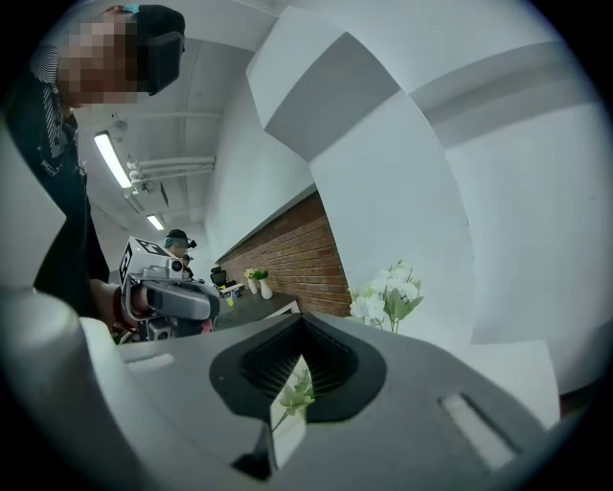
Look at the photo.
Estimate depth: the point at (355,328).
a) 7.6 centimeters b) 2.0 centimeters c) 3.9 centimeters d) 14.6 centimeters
a
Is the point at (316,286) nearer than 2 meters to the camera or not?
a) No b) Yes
b
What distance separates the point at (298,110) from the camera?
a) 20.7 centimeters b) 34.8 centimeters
b
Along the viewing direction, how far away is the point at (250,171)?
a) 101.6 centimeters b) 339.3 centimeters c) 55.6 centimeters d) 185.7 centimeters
a
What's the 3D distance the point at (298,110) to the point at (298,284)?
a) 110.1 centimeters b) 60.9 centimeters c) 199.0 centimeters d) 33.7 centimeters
a
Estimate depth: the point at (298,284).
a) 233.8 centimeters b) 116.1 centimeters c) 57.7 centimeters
b
